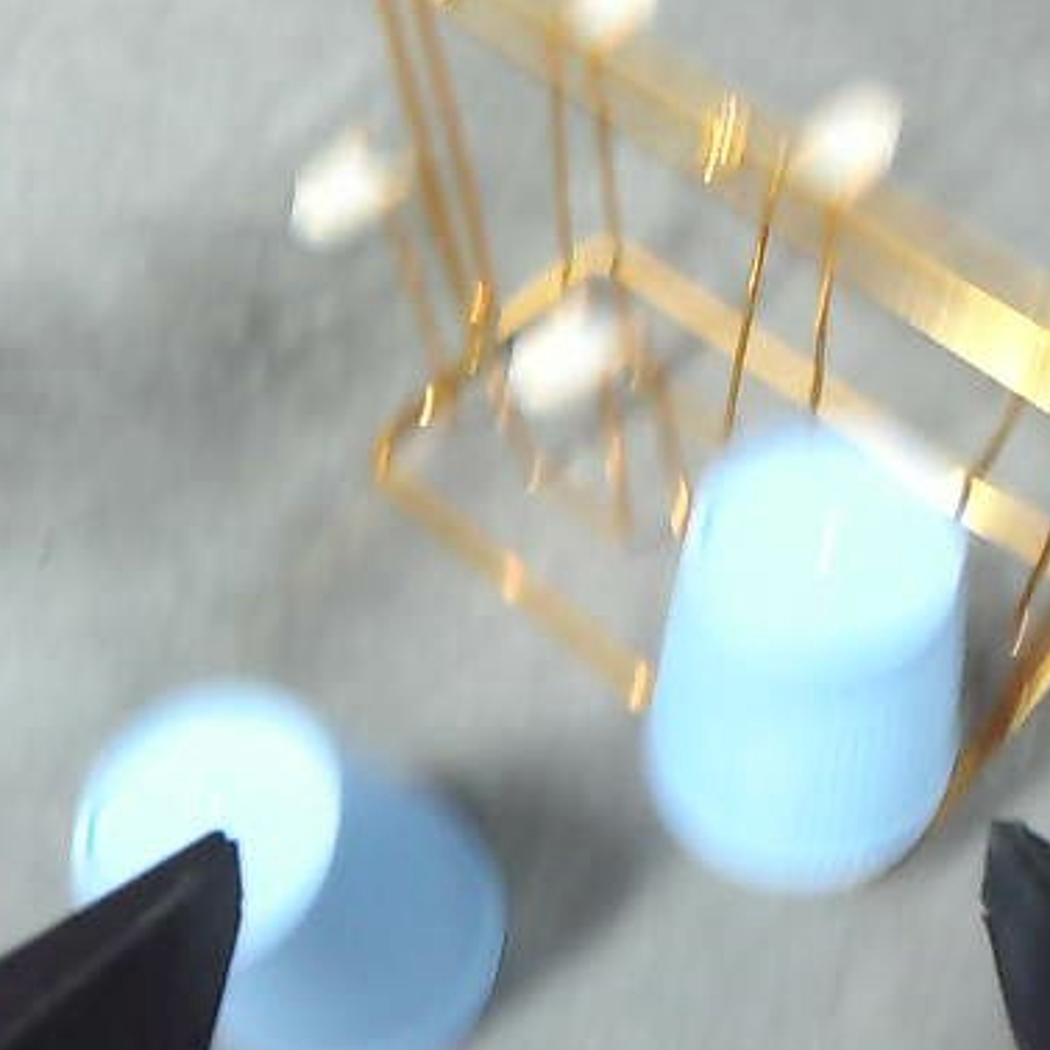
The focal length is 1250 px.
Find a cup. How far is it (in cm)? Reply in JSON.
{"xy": [803, 722], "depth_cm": 25.2}
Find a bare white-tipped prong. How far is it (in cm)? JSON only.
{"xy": [346, 187], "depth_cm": 30.6}
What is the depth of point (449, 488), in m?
0.440
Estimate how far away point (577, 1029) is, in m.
0.356
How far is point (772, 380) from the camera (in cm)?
44.7
